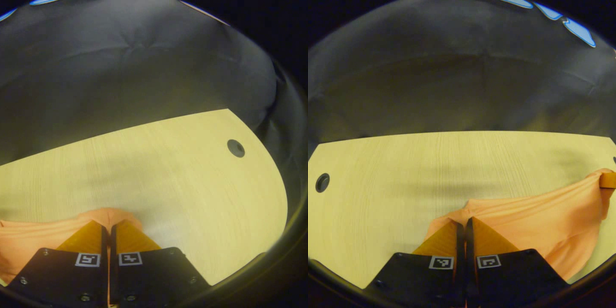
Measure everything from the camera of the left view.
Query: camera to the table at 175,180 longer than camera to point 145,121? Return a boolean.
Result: false
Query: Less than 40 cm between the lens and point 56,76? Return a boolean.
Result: true
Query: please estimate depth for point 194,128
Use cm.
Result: That's 33.6 cm.
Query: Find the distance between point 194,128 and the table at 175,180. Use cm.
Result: The distance is about 16.9 cm.
